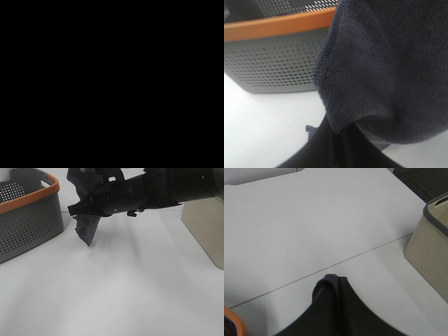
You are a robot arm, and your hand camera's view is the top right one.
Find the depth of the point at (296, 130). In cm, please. Around 31.2 centimeters.
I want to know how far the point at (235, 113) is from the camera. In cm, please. Around 34.4 centimeters.
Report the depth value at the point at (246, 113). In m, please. Around 0.341 meters.
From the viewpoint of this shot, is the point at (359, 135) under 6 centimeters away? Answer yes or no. No.
